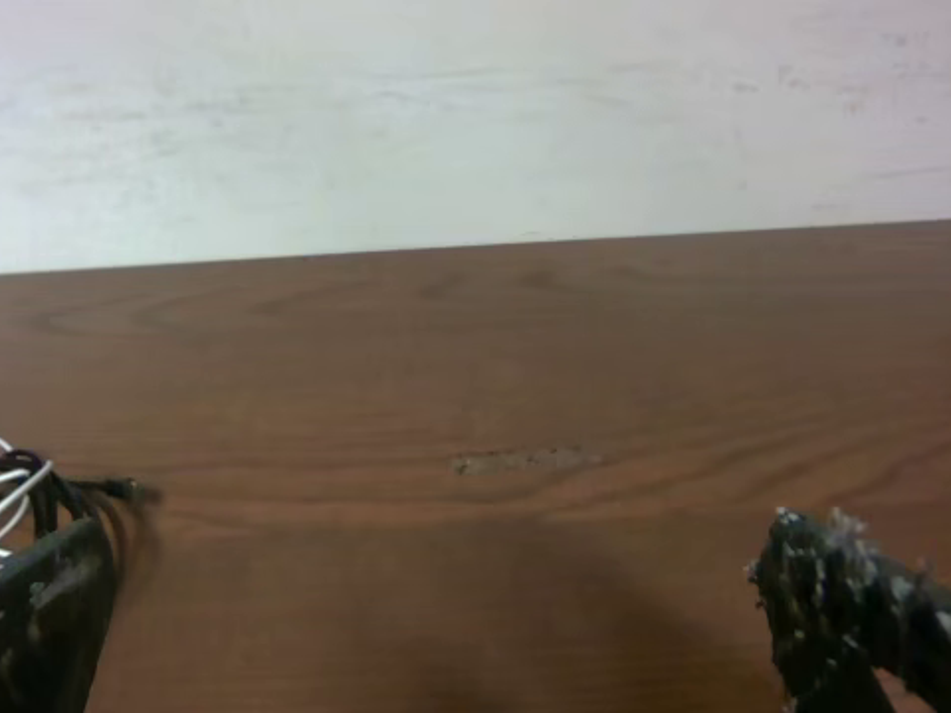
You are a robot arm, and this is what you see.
How far forward, along the gripper's axis, is the small scuff @ 520,462 from the tips of the jaws? Answer: around 9.0 inches
Determine the left-right offset of the small scuff @ 520,462 from the fingertips. Answer: right: 2.0 inches
